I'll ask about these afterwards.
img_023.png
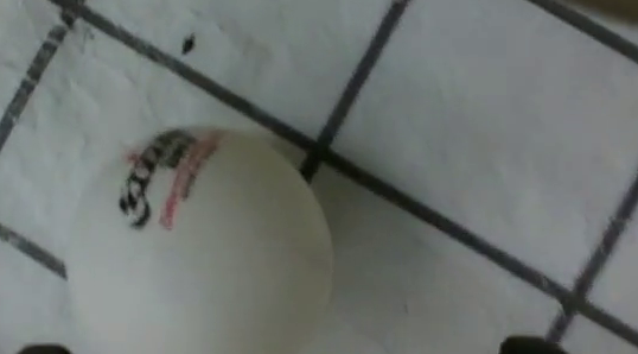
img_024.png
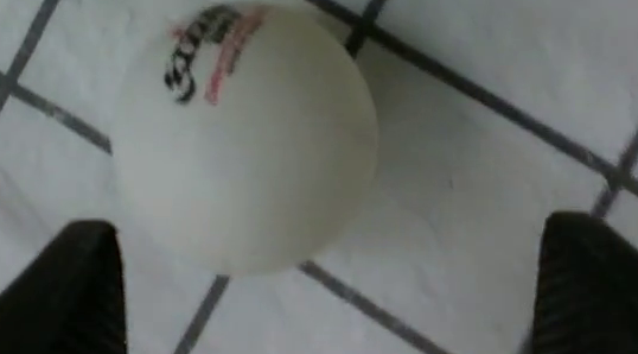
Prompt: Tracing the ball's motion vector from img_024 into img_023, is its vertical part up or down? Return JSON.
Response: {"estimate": "down"}

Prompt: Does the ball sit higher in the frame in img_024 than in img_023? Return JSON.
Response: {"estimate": "yes"}

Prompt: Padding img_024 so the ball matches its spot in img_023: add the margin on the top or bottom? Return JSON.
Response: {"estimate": "top"}

